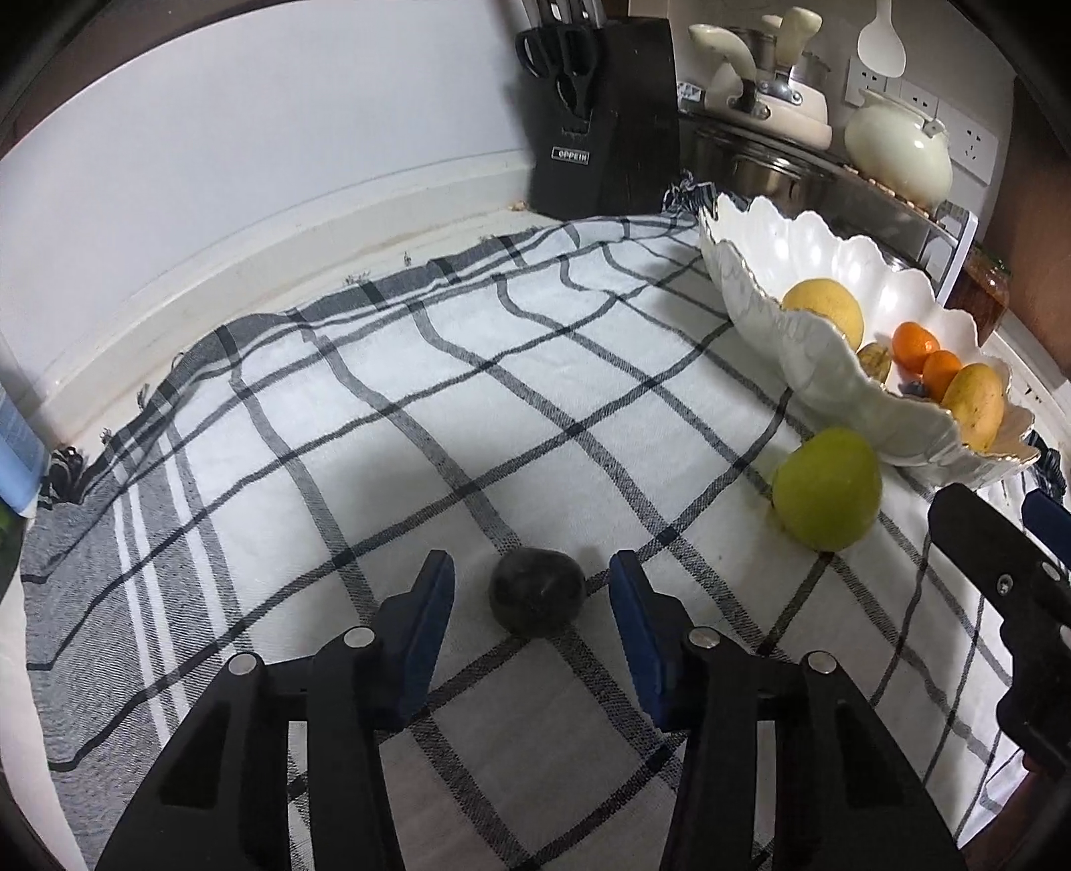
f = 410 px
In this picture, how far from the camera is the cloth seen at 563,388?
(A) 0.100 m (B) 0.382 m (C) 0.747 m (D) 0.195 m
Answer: (D)
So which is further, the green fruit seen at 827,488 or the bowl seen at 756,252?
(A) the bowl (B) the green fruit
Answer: (A)
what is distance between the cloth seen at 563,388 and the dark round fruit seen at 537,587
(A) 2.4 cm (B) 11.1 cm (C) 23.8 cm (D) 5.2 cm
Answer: (B)
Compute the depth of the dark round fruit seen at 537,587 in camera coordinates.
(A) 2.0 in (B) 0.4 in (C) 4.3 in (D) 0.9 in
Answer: (C)
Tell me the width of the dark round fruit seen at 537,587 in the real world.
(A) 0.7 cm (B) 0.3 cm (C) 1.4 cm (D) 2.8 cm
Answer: (D)
